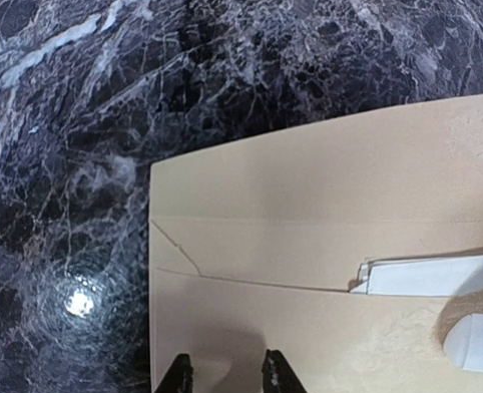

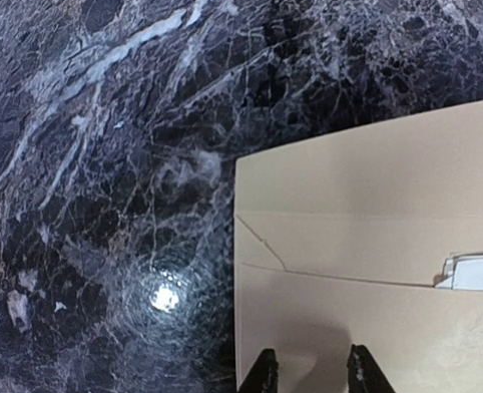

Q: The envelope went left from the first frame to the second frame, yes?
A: No.
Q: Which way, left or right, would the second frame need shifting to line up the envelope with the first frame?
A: Left.
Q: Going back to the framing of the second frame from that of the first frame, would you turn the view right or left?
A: Left.
